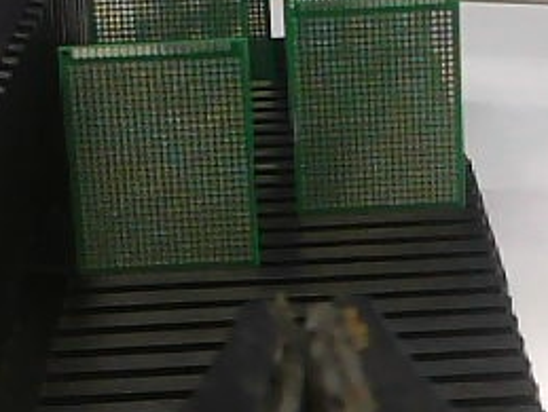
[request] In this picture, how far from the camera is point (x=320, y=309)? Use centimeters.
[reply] about 11.9 cm
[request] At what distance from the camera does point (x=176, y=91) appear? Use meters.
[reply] about 0.331 m
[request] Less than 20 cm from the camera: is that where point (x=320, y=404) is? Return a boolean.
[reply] true
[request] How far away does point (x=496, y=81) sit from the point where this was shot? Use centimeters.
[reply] about 52.4 cm
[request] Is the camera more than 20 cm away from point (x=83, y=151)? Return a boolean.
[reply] true
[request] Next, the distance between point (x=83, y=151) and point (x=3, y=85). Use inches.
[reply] about 1.5 in
